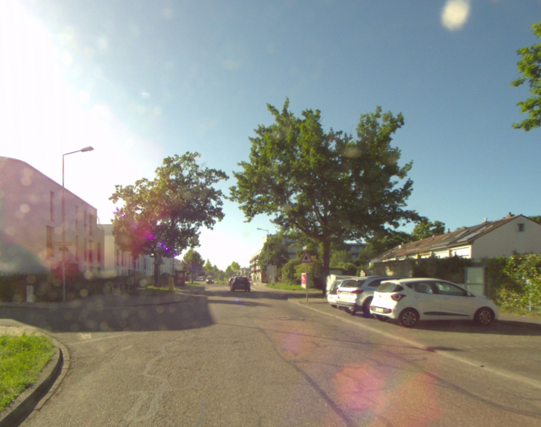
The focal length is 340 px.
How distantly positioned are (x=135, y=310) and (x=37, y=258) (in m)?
12.8

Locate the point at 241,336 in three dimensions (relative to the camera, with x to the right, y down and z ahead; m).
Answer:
(-0.88, 3.58, 9.64)

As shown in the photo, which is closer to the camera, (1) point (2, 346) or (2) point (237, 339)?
(1) point (2, 346)

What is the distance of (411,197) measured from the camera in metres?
19.5

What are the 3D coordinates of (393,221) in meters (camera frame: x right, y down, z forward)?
(6.48, 0.61, 20.45)

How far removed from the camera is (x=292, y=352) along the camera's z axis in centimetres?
787

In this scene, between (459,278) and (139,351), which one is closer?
(139,351)

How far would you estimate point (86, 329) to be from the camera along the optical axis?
9309 millimetres

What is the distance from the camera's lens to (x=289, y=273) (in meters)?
45.1

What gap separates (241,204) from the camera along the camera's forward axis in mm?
26170

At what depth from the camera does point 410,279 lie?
864 inches

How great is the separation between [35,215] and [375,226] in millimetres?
22331

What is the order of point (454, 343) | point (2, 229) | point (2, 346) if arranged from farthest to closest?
point (2, 229) → point (454, 343) → point (2, 346)

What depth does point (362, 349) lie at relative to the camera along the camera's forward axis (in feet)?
28.7

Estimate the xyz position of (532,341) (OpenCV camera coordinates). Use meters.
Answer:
(7.43, 3.78, 10.82)

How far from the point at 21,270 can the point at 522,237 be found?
49466 mm

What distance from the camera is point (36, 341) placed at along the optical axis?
23.3 ft

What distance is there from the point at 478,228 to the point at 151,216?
142ft

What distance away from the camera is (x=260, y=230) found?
5251cm

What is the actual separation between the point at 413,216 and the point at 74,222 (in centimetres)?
2728

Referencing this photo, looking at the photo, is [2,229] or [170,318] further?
[2,229]

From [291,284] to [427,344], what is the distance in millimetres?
35003

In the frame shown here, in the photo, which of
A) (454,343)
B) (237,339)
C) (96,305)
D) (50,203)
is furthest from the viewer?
(50,203)
